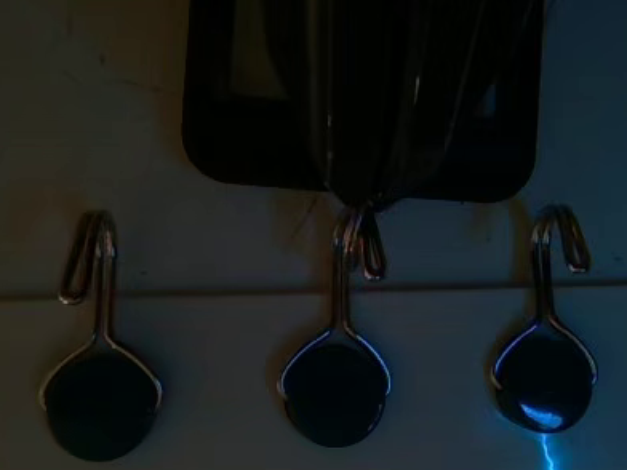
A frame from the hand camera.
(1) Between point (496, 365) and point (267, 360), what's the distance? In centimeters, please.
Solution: roughly 4.5 cm
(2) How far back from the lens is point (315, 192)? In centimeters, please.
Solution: roughly 12.2 cm
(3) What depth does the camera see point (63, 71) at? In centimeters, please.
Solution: roughly 11.6 cm
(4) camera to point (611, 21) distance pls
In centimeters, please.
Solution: roughly 13.0 cm
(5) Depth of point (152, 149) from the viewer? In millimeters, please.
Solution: roughly 118 mm
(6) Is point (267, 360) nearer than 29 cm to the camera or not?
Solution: yes
